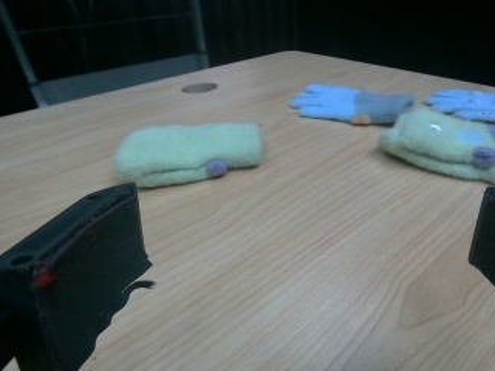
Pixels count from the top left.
### Can u tell how long the green mitten at <169, 155> is
106 mm

### closest to cam between the glove at <327, 102> and the green mitten at <169, 155>?
The green mitten

